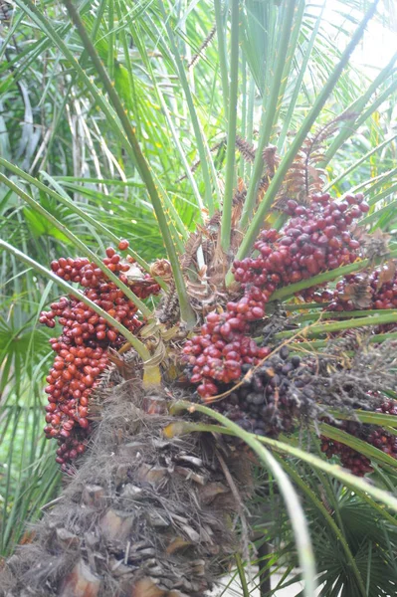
Operator: what depth is the reddish fruit bunch seen at 86,344 at
[a] 323 mm
[b] 616 mm
[c] 169 mm
[d] 1174 mm
Robot: d
Operator: Is point 144,406 at less than 680 mm from the camera?
[a] No
[b] Yes
Robot: a
Operator: From the camera, how far is point 256,411?
[a] 1818 mm
[b] 1025 mm
Robot: b
Operator: Tell me how far into the scene point 135,368 sits, measured from the camera.
[a] 284 mm
[b] 1163 mm
[c] 2354 mm
[d] 574 mm
Robot: b
Operator: I'm checking: point 110,354 further than 2000 mm from the camera?
[a] No
[b] Yes
Robot: a
Operator: How far do you reckon the reddish fruit bunch seen at 86,344 is from point 135,368?
[a] 46 mm
[b] 111 mm
[c] 72 mm
Robot: c
